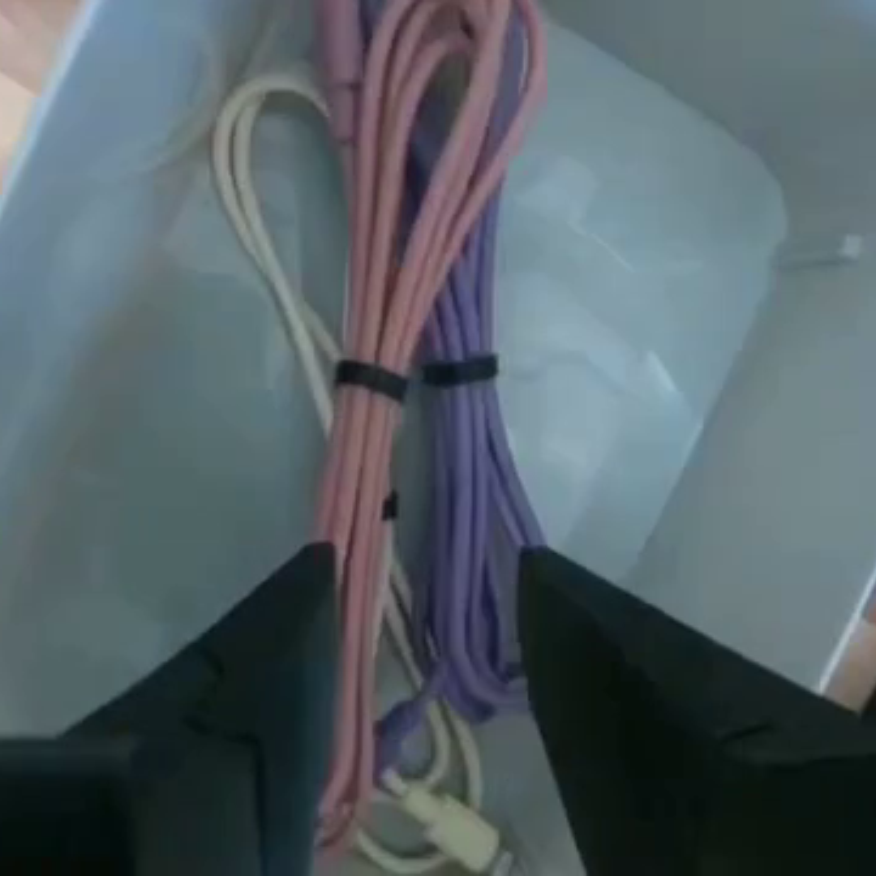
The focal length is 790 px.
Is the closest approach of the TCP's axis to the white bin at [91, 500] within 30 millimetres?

Nope.

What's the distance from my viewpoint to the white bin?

153 millimetres.

